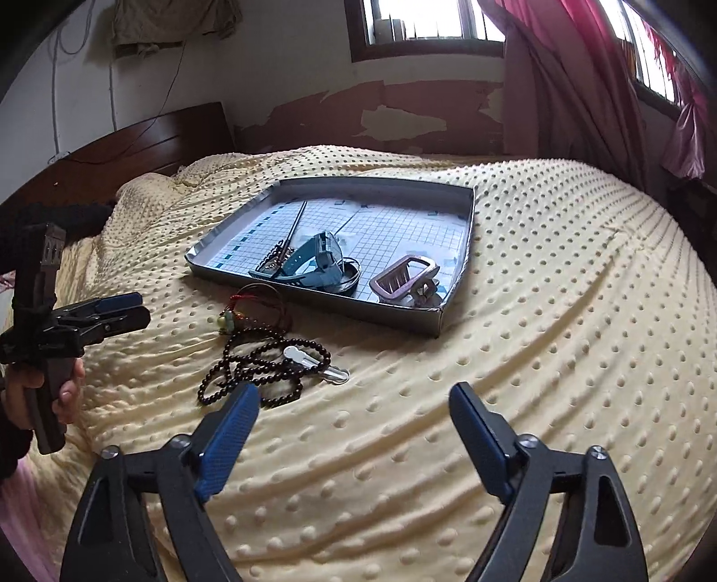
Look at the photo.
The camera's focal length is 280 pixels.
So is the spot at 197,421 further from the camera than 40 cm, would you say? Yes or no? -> No
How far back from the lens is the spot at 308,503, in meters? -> I'd estimate 0.126 m.
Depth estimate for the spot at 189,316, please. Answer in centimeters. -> It's about 26.3 cm away.
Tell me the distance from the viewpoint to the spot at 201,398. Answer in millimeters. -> Roughly 194 mm.
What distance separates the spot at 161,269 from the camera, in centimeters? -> The camera is 35.5 cm from the spot at 161,269.
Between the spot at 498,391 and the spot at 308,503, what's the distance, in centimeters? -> Around 13.4 cm.
